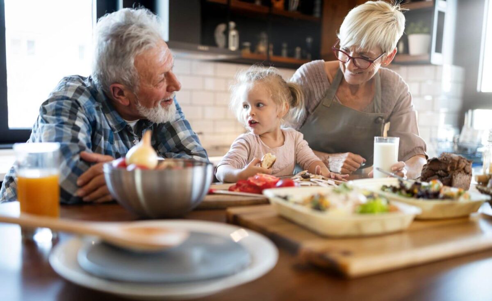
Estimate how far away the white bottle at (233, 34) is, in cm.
365.4
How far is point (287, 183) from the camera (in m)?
1.255
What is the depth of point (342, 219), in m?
0.818
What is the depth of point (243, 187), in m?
1.282
